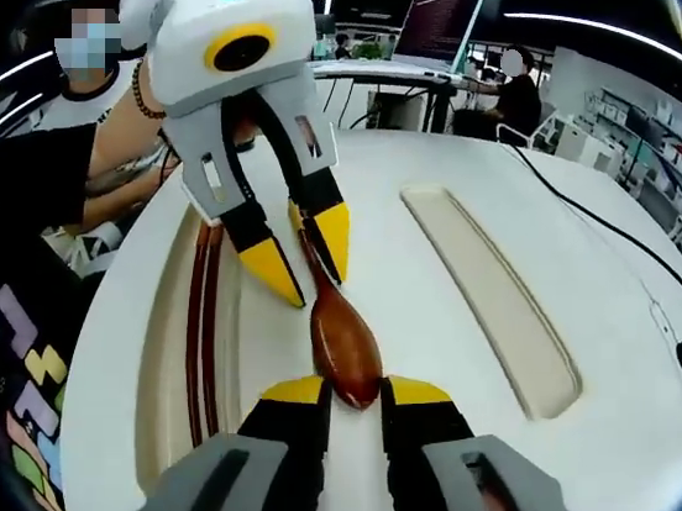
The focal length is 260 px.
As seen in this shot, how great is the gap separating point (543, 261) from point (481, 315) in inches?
4.25

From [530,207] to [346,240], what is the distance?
0.837ft

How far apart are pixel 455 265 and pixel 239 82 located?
0.181m

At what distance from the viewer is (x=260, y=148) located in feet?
1.148

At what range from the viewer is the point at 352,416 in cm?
10.8

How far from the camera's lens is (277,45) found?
3.05 inches

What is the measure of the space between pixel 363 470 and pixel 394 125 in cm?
239.5

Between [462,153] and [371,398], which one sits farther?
[462,153]

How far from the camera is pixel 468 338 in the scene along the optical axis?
0.452 feet

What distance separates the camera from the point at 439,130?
562 mm

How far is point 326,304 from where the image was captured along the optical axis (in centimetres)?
13.8

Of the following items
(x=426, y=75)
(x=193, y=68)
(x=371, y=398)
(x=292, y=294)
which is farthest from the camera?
(x=426, y=75)

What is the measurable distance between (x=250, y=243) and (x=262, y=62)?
90 mm

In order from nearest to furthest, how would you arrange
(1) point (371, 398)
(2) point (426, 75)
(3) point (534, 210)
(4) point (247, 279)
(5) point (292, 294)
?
(1) point (371, 398) → (5) point (292, 294) → (4) point (247, 279) → (3) point (534, 210) → (2) point (426, 75)

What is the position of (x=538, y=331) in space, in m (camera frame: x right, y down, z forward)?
(0.134, 0.052, 0.135)

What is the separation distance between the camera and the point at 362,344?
12.4cm

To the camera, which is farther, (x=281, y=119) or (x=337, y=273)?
(x=337, y=273)

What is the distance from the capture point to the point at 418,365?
0.127 m

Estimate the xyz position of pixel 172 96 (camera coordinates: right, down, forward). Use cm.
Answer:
(-7.3, -6.8, 7.8)

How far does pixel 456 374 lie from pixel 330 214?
11.4 cm

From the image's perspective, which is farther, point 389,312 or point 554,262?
point 554,262

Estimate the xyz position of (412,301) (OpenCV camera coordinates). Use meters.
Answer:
(0.045, 0.029, 0.159)

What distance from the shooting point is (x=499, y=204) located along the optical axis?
0.254 metres
